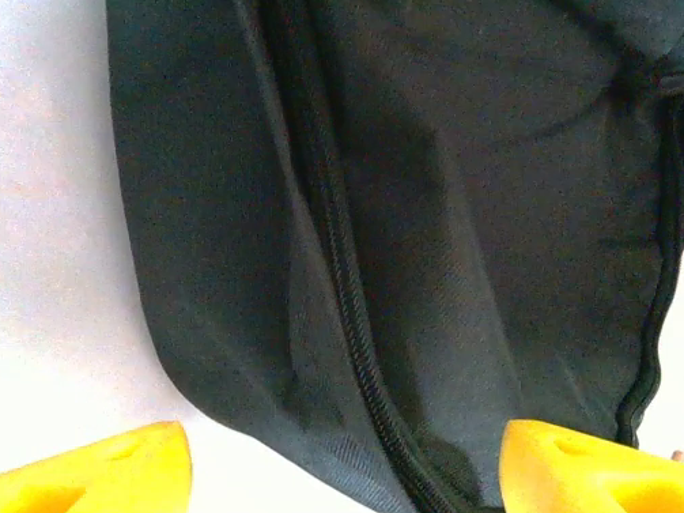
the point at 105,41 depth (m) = 0.180
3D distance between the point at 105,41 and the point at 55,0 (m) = 0.018
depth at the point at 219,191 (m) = 0.165
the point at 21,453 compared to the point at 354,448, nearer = point at 354,448
